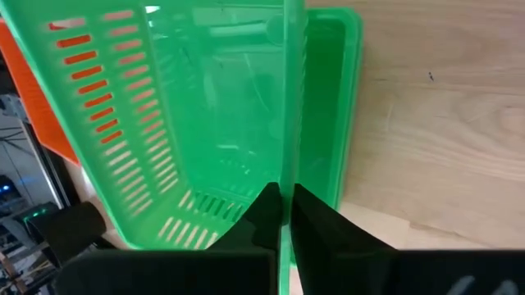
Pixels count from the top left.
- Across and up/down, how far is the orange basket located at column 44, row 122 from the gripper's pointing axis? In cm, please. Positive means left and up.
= [30.3, -3.0]
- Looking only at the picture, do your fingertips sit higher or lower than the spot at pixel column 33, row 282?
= higher
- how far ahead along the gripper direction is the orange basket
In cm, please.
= 24.3
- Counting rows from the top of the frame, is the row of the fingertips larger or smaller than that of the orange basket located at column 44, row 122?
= larger
